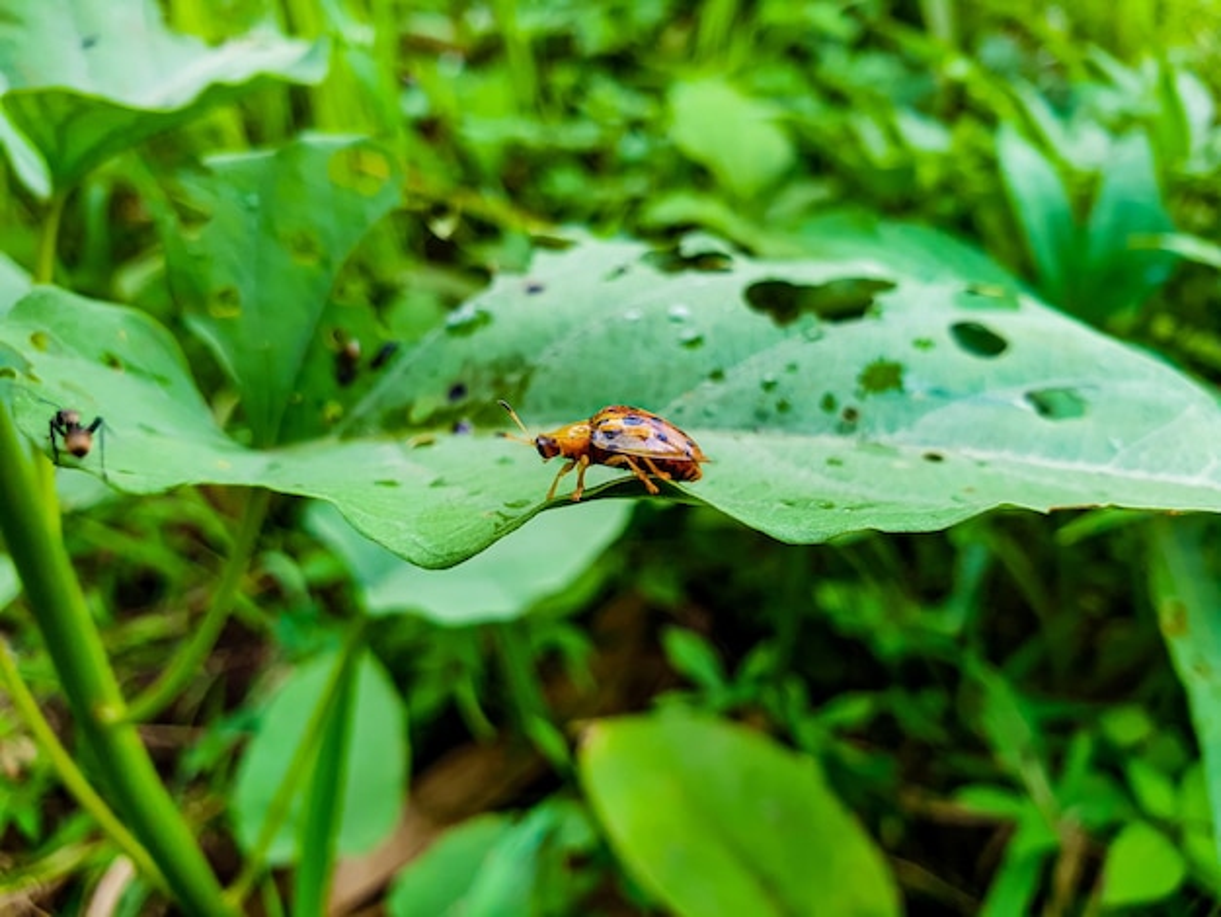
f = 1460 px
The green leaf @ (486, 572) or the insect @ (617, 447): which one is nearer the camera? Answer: insect
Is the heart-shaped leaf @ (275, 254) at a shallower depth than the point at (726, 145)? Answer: yes
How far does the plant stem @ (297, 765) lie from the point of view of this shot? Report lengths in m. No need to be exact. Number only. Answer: 0.10
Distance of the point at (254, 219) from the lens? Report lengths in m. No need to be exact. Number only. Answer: 0.09
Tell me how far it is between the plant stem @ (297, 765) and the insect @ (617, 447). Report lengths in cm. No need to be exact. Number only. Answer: 3
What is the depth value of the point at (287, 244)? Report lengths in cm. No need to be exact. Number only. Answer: 9
